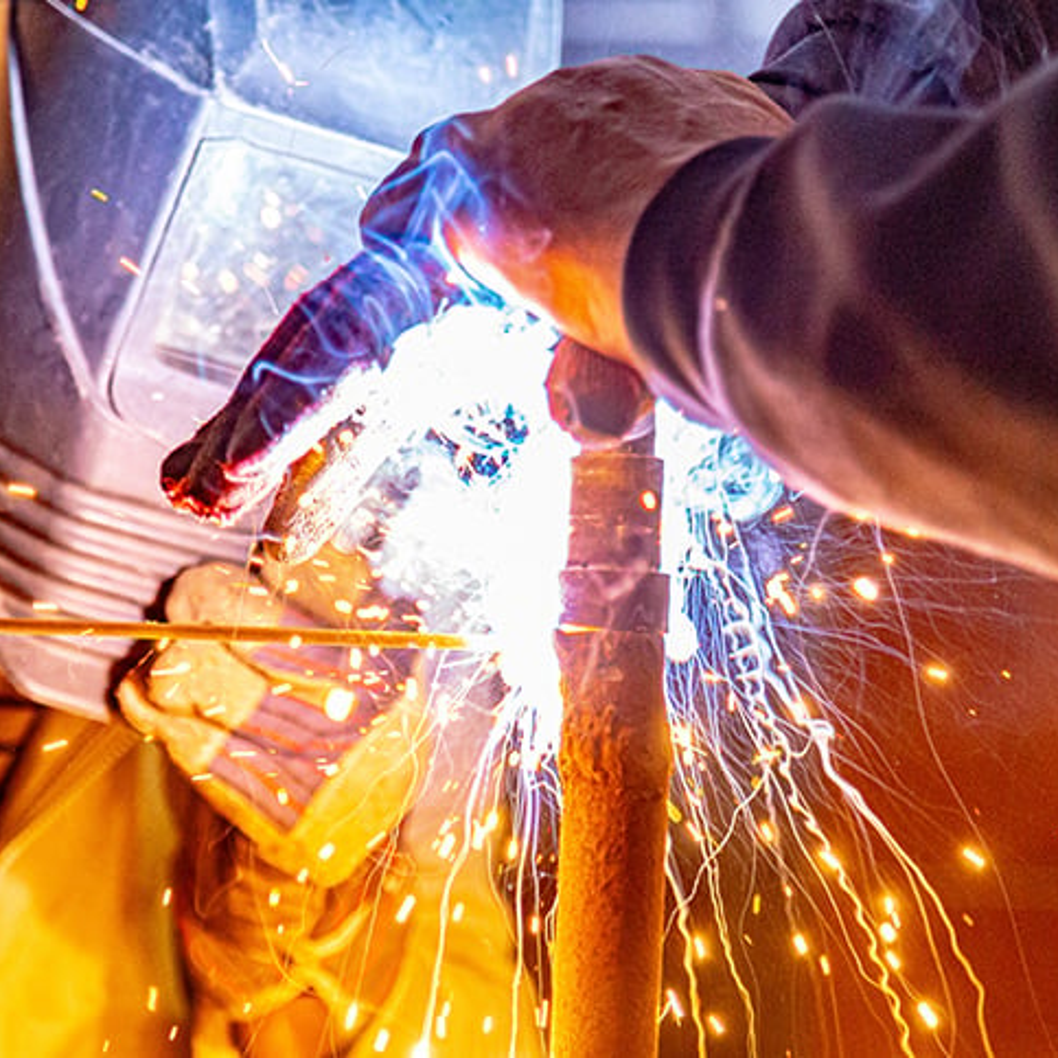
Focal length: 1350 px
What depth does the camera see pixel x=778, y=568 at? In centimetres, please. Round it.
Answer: 55
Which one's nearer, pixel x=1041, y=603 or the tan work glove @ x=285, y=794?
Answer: pixel x=1041, y=603
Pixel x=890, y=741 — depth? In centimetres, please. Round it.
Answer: 52
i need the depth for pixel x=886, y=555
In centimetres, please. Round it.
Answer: 53
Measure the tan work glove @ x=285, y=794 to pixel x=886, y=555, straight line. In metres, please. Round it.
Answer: 0.27
